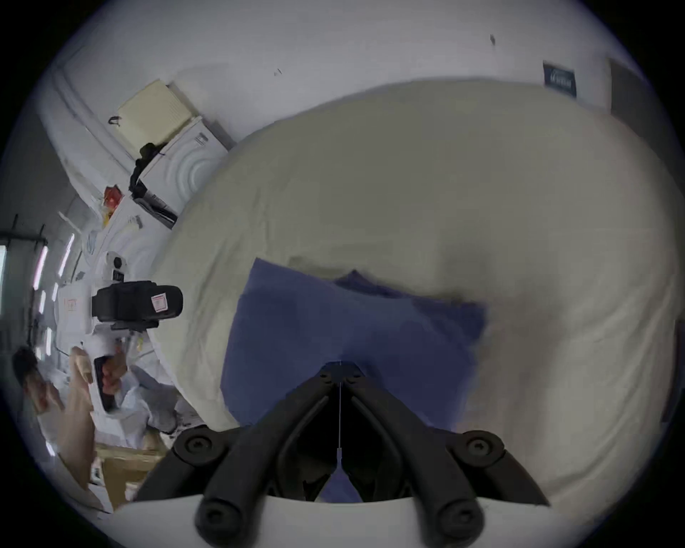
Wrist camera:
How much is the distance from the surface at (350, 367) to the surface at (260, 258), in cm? 22.3
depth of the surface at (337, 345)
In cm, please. 16.6
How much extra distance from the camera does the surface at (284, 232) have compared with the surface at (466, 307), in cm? 13.9
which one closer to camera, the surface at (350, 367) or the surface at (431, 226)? surface at (350, 367)
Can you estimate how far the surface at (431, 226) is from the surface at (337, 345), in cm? 14.3
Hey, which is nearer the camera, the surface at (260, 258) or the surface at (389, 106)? surface at (260, 258)
